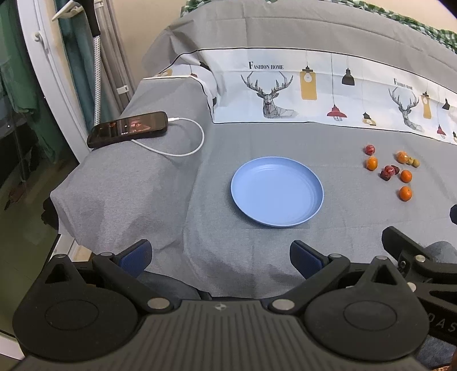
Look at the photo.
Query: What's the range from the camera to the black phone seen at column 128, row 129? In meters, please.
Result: 0.369
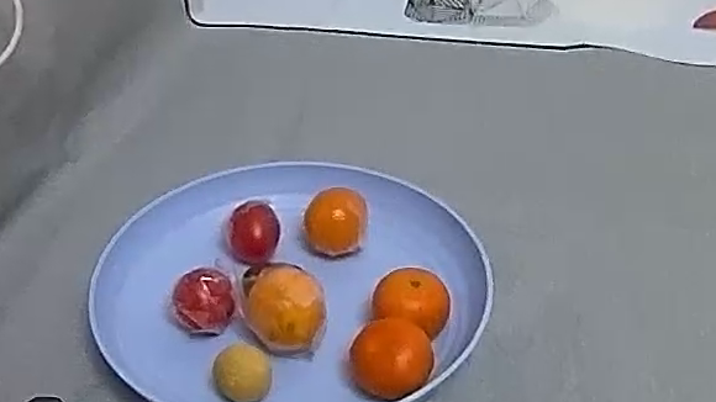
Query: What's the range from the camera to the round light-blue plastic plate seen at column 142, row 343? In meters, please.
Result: 0.445
